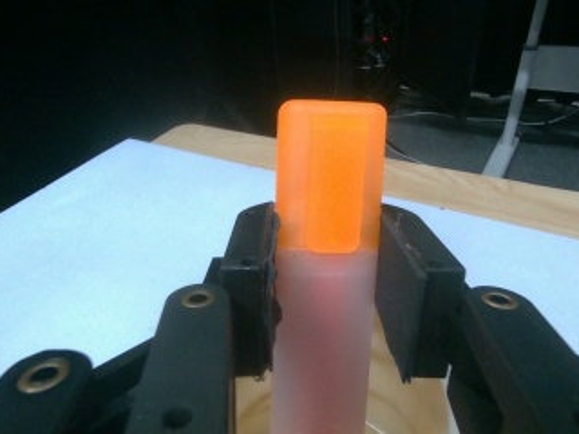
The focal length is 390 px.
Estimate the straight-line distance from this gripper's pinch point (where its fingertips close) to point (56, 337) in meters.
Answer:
0.239

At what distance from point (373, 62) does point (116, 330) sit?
5.531ft

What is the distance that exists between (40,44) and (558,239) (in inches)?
37.64

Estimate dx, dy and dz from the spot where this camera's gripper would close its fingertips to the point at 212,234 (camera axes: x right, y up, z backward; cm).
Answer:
(-7.4, -0.8, -22.5)

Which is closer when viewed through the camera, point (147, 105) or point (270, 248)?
point (270, 248)

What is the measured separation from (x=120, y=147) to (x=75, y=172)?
0.065 m

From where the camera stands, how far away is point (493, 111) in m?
1.841

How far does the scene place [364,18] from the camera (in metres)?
1.722

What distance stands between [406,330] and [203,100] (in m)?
1.515

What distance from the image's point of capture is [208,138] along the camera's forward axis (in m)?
0.531

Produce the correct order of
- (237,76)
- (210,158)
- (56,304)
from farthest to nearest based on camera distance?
(237,76)
(210,158)
(56,304)

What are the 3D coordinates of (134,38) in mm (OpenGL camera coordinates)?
(-431, 496, -1085)

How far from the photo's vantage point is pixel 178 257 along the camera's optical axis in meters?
0.318

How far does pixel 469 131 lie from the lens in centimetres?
171.8

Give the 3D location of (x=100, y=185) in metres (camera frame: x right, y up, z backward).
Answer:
(-0.205, 0.034, -0.424)

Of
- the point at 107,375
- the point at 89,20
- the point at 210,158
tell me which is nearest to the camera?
the point at 107,375

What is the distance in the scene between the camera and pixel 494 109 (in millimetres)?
1848

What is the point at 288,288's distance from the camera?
0.084 meters

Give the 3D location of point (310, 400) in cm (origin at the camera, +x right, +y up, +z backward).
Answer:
(0.5, -4.0, -8.6)

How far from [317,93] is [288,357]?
1.436 metres

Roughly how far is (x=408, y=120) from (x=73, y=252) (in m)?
1.771

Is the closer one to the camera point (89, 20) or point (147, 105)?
point (89, 20)

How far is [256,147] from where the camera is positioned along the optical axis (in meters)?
0.497

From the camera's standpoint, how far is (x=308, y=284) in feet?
0.269

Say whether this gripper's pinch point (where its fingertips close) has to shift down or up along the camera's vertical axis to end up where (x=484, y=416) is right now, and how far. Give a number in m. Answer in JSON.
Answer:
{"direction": "down", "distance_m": 0.025}

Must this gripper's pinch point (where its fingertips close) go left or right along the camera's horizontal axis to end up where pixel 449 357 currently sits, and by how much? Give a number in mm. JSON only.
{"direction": "right", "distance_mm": 22}
